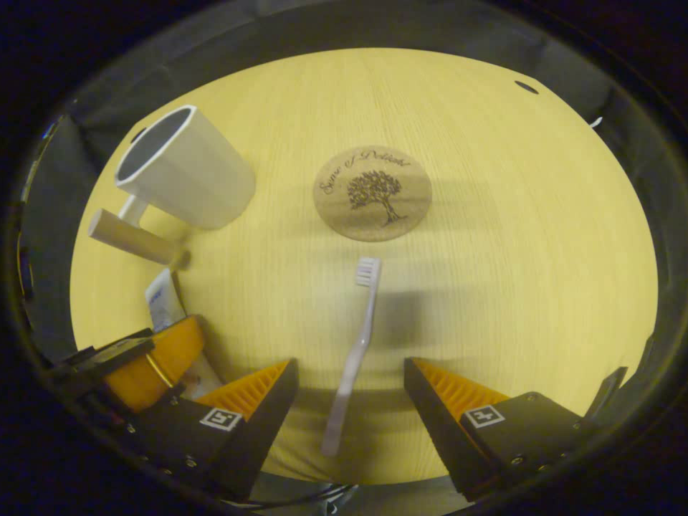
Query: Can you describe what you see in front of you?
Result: I see a round-looking, light wooden table surrounded by dark material, with two black and orange gripper fingers reaching in from the bottom. A white mug with a wooden-looking handle is at the left, near a white tube partly hidden by my gripper. A round wooden disc with a printed tree and a pale toothbrush are near the middle.
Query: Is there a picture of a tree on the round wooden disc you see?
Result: Yes, a dark tree is drawn on the disc.
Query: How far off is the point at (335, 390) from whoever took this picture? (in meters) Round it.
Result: Roughly 0.14 m.
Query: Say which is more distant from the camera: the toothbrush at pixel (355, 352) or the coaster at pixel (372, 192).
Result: Looks like the coaster.
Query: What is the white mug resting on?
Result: The light wooden tabletop
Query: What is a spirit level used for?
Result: It is used to check whether a surface is perfectly horizontal or vertical.
